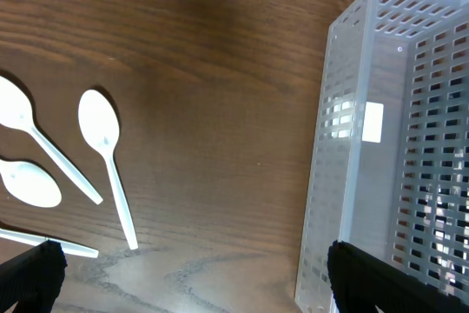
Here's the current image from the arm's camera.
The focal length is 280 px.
Operator: To drag the basket located at (388, 200) toward the middle of the image, which side of it do you hold, left or right?
Robot: left
Operator: Could the gripper sweep through the whole left half of the photo and hit the part of the basket located at (388, 200)?
Robot: no
